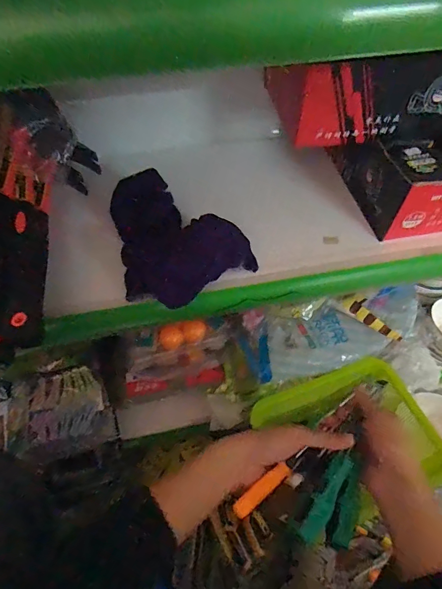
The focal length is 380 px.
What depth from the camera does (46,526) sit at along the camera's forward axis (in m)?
0.63

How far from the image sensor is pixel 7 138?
42.6cm

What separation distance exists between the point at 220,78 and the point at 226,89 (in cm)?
1.6

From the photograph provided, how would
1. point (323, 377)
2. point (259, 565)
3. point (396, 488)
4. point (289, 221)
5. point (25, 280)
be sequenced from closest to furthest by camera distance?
point (396, 488), point (25, 280), point (289, 221), point (323, 377), point (259, 565)

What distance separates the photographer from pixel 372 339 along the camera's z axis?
0.61 m

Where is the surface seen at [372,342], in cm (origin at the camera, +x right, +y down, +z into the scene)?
(24.3, 7.6, 61.2)

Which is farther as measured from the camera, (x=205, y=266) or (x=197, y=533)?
(x=197, y=533)

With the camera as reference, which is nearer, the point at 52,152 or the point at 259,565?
the point at 52,152

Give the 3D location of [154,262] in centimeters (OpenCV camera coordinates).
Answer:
(-7.8, -3.8, 44.7)

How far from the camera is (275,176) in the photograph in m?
0.57

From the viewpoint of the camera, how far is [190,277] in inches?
17.06

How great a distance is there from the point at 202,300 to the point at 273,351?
20.4 centimetres

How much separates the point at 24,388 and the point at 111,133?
1.373 ft

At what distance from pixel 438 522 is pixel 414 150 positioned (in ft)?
1.33

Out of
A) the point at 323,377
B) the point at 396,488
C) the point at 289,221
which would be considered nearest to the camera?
the point at 396,488

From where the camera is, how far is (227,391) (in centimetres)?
67.0

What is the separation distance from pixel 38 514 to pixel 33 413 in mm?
179

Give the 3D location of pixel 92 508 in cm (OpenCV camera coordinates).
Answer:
(-21.9, 36.6, 65.6)

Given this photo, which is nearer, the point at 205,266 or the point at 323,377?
the point at 205,266

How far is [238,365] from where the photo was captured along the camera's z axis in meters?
0.65

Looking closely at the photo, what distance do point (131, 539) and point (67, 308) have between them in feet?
1.55

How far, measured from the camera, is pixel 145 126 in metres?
0.54

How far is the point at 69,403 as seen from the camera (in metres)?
0.58
